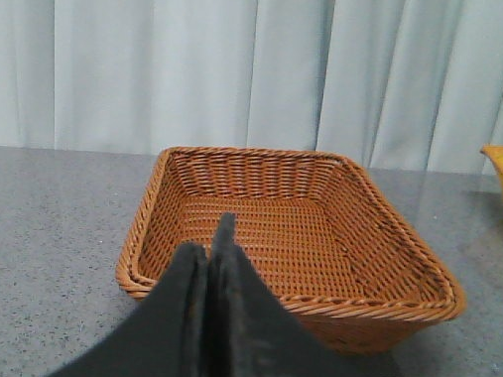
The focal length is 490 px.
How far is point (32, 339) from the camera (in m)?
0.361
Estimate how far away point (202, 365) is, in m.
0.089
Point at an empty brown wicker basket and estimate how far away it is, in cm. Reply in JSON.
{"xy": [362, 304], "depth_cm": 31.7}
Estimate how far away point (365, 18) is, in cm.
72.6
